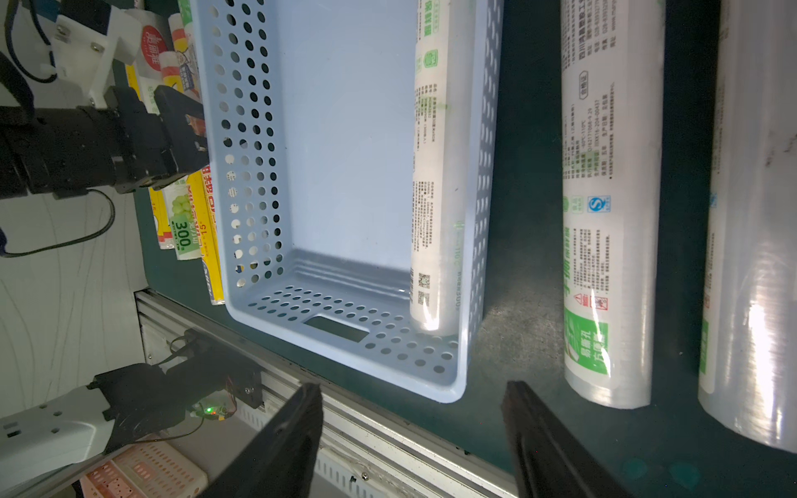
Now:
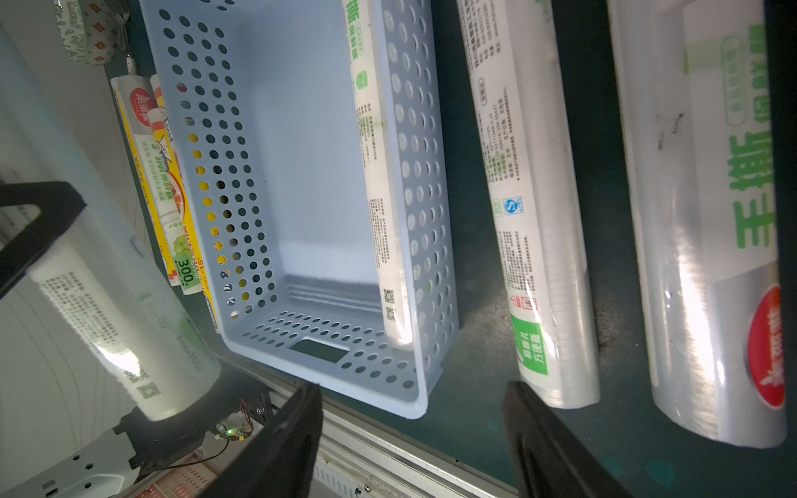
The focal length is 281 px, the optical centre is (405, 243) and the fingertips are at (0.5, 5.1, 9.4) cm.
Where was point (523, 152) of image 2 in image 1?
[622, 151]
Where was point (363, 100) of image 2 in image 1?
[428, 80]
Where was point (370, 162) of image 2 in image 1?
[425, 143]
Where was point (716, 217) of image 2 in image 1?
out of view
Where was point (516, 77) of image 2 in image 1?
[627, 75]
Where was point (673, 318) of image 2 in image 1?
[746, 329]
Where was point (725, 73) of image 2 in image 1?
out of view
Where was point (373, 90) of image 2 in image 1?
[443, 71]
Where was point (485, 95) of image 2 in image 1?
[586, 89]
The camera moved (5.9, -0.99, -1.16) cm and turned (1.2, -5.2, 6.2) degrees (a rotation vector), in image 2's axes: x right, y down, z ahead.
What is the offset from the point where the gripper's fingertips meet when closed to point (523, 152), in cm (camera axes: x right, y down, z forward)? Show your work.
Same point in image 1: (622, 151)
Lens distortion: small
Corrected for the turn = (622, 151) rotated by (-1.2, 5.2, -6.2) degrees = (652, 125)
Parallax in x = 652 - 523 = 129 px
Pixels from centre = 652 - 405 = 247 px
Depth = (focal length × move right - pixels from centre × move ahead) / parallax = (281 × 5.9 - 247 × (-1.16)) / 129 = (1657.9 - (-286.52)) / 129 = 1944.42 / 129 = 15.1 cm
Right of the camera ≈ 6.4 cm
Down from the camera ≈ -4.6 cm
From the fingertips = (right, down, depth) - fingertips = (6.4, -4.6, 15.1) - (0.5, 5.1, 9.4) = (5.9, -9.7, 5.7) cm
Between the fingers? no
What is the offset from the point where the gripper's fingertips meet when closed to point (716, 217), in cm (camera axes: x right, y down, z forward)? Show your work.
Same point in image 1: out of view, so can't triangulate
Depth by eye ≈ 11.8 cm
Right of the camera = (x - centre x) × depth / focal length = (716 - 405) × 11.8 / 281 = 13.1 cm
Down from the camera = (y - centre y) × depth / focal length = (217 - 243) × 11.8 / 281 = -1.1 cm
From the fingertips = (right, down, depth) - fingertips = (13.1, -1.1, 11.8) - (0.5, 5.1, 9.4) = (12.6, -6.2, 2.4) cm
Between the fingers? no
